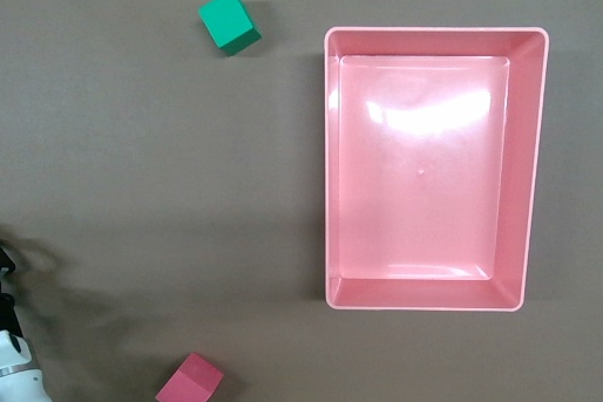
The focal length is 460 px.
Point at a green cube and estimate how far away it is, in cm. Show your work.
Location: (227, 19)
Opposite edges: (210, 34), (247, 12)
Apparent size = √((247 − 210)² + (34 − 12)²) = 43 px
Physical size ≈ 5.1 cm
Depth = focal length × physical size ÷ apparent size = 460 × 5.1 ÷ 43 = 54.6 cm
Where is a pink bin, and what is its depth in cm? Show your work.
Location: (433, 109)
Opposite edges: (435, 308), (437, 28)
Apparent size = √((437 − 435)² + (308 − 28)²) = 280 px
Physical size ≈ 32.8 cm
Depth = focal length × physical size ÷ apparent size = 460 × 32.8 ÷ 280 = 53.9 cm
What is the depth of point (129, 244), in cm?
65.4
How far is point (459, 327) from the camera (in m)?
0.67
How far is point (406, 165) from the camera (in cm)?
61.4
